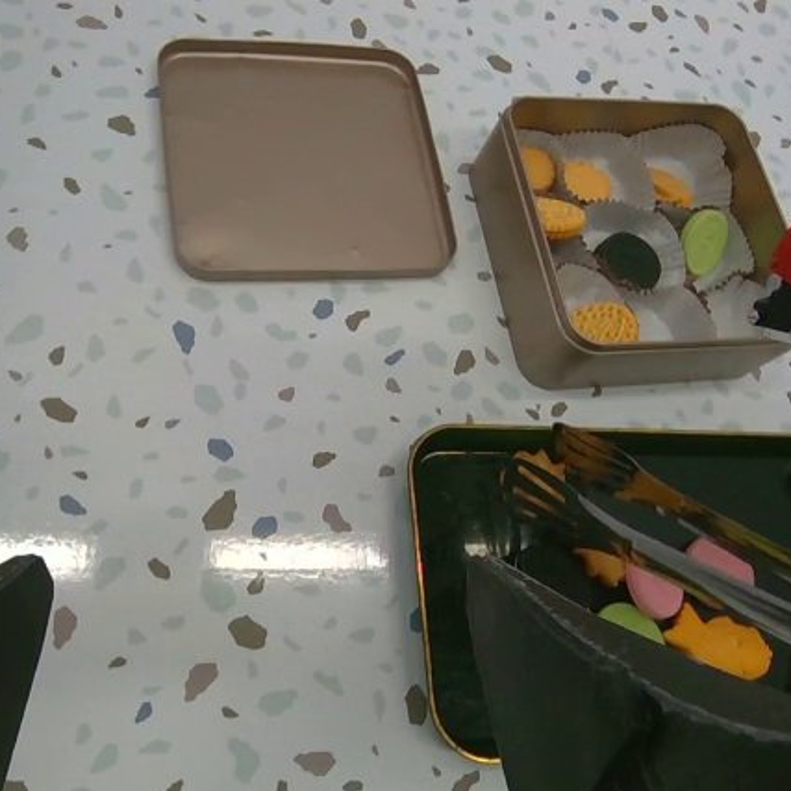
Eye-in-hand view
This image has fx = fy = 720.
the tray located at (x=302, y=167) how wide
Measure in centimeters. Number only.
18.8
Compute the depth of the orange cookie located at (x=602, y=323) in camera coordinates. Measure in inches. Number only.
17.9
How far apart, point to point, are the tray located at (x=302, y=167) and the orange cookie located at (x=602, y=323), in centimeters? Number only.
22.1
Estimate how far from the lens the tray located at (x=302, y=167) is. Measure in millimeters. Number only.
484
